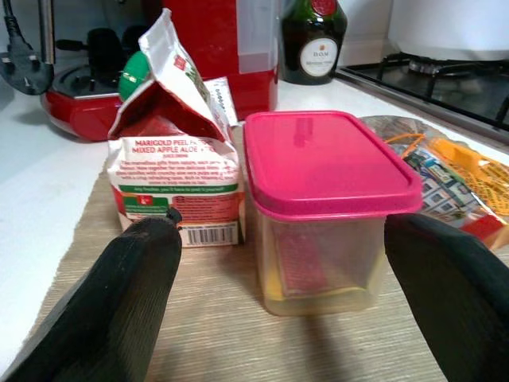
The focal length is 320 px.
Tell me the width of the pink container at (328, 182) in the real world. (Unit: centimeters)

5.9 centimeters.

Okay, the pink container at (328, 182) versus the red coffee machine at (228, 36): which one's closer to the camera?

The pink container.

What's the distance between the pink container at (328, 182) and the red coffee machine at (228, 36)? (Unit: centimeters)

25.9 centimeters.

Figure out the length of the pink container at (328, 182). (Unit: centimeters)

10.3 centimeters.

